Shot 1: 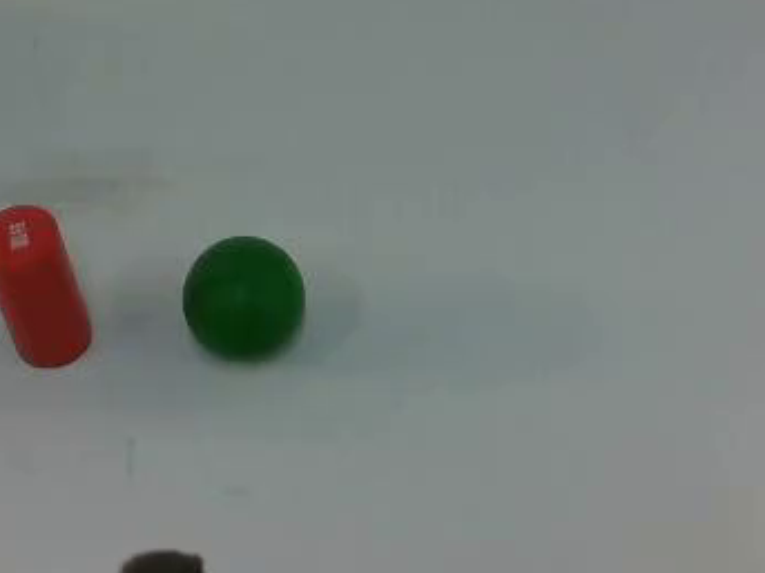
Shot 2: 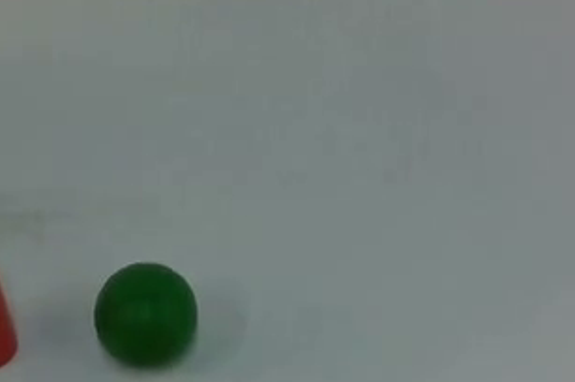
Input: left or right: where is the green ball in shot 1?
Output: Left
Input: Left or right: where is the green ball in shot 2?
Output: Left
